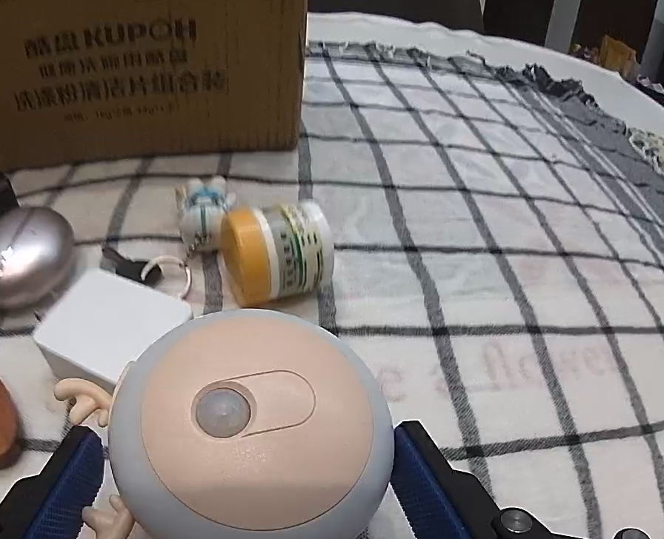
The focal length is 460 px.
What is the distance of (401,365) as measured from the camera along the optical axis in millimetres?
189

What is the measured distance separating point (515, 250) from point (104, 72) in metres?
0.260

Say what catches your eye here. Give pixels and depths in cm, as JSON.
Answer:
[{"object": "round grey-and-peach night light", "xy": [252, 451], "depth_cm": 8.5}]

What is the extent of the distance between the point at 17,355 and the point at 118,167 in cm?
14.8

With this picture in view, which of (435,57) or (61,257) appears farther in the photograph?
(435,57)

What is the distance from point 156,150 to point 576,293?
27.1cm

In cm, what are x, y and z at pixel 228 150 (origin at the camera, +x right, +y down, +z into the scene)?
(-6.6, -8.0, 29.1)

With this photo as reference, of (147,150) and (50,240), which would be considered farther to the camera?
(147,150)

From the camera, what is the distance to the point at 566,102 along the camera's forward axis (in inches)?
19.57

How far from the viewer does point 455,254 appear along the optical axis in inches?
9.70

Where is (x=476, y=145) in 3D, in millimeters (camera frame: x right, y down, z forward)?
(120, -101, 351)

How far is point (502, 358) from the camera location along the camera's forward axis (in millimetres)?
199

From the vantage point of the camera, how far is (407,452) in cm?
10.0

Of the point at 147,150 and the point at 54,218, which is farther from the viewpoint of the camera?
the point at 147,150

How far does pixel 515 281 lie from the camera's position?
0.238 meters

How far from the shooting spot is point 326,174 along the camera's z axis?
0.285m

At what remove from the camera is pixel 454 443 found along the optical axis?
0.544 ft

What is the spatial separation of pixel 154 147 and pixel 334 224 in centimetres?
12.6
